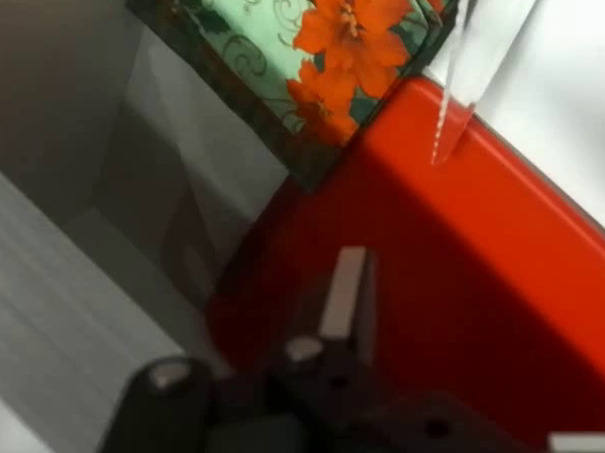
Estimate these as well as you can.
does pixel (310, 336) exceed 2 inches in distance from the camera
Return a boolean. True
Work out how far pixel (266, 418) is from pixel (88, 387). 9.6 centimetres.
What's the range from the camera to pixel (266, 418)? 11.4 centimetres.
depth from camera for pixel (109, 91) 40.0 centimetres.
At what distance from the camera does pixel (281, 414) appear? 11.4 centimetres.
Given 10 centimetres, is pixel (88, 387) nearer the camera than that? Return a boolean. False
